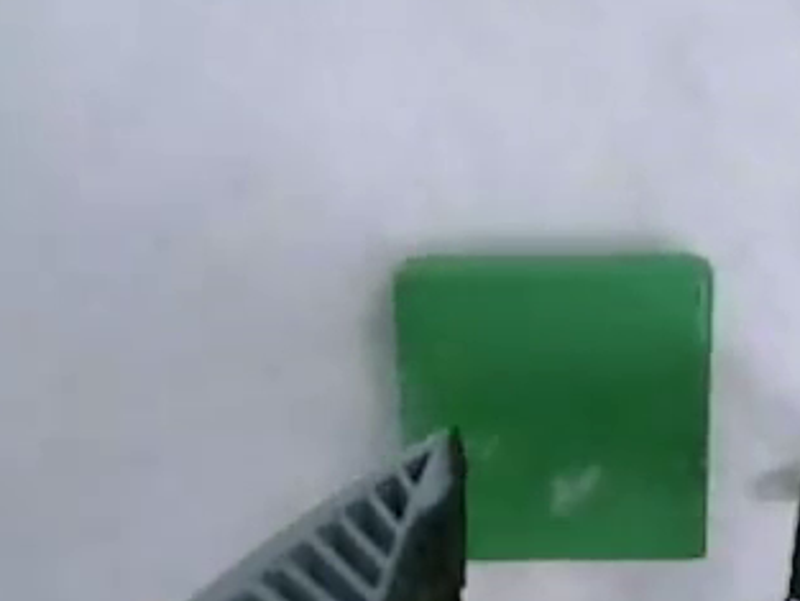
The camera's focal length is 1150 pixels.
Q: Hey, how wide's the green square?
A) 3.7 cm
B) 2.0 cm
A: A
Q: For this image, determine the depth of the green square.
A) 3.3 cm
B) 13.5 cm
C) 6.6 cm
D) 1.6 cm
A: B
